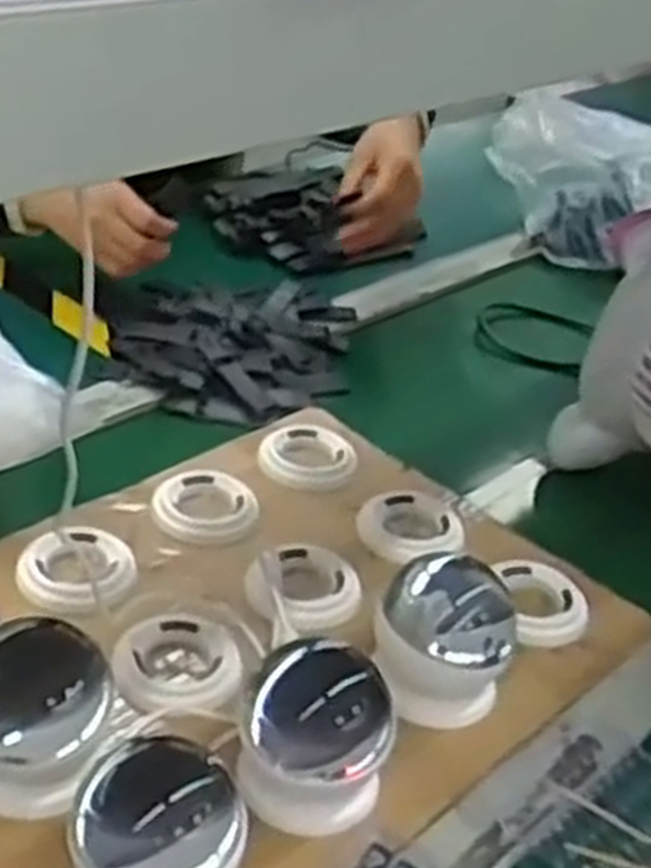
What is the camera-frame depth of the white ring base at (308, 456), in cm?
85.3
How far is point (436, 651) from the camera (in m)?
0.613
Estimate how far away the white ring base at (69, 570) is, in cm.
71.8
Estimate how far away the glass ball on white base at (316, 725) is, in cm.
58.1
